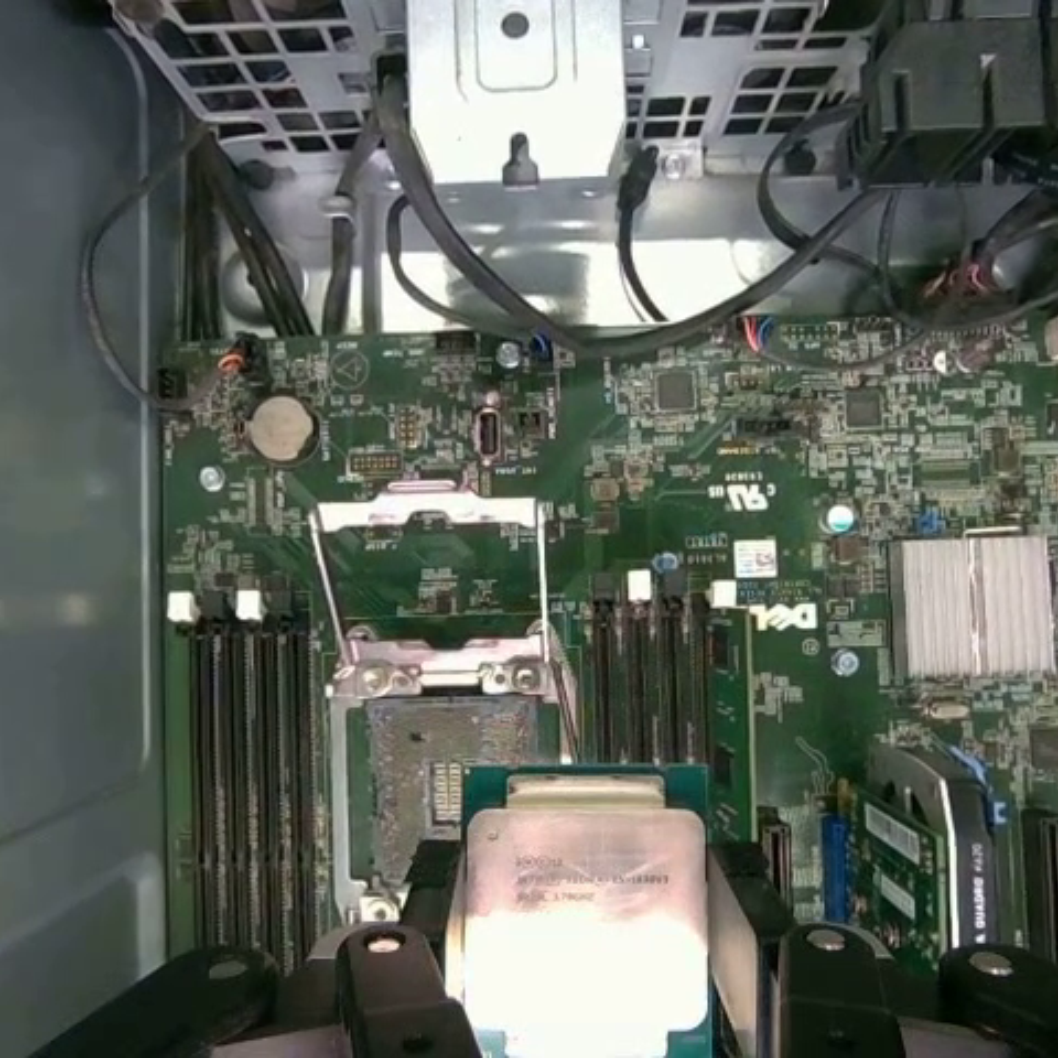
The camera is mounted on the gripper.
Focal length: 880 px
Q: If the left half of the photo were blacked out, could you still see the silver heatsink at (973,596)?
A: Yes
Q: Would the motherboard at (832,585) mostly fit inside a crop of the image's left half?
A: No
